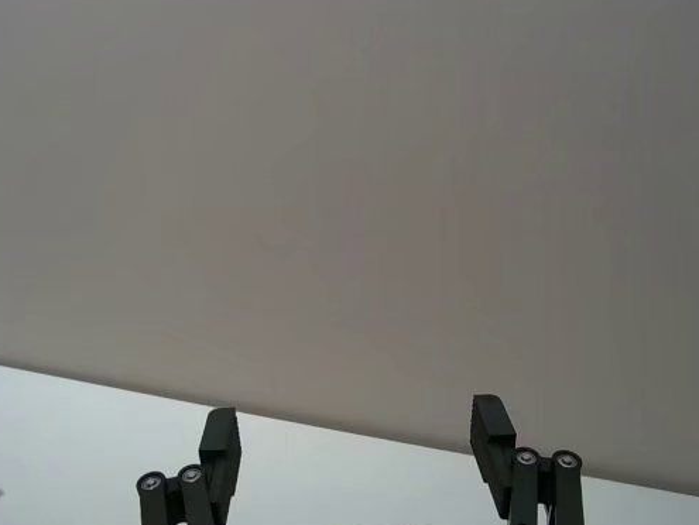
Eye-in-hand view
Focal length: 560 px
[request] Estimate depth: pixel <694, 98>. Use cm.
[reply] approximately 34.7 cm
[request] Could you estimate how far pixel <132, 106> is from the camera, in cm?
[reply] approximately 43.9 cm
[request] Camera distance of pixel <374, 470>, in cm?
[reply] approximately 41.8 cm
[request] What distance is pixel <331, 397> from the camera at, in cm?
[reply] approximately 47.6 cm
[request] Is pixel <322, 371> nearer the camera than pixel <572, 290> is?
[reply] no
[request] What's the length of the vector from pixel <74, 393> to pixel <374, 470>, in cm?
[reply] approximately 26.6 cm
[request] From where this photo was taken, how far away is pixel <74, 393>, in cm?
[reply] approximately 47.1 cm
